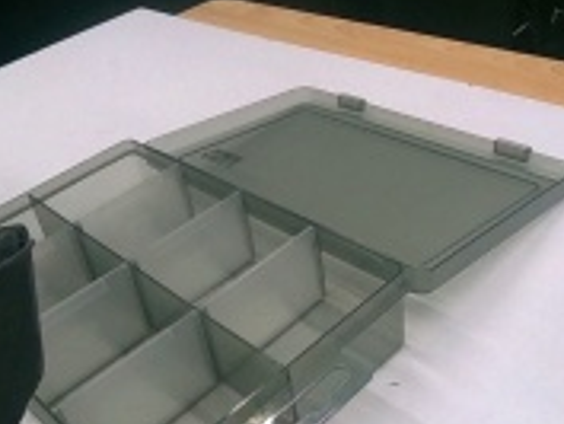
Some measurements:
<question>Find the box. Give the pixel, then the depth in mm.</question>
<answer>(227, 291), 270 millimetres</answer>
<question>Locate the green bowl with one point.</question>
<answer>I can't see the green bowl here.</answer>
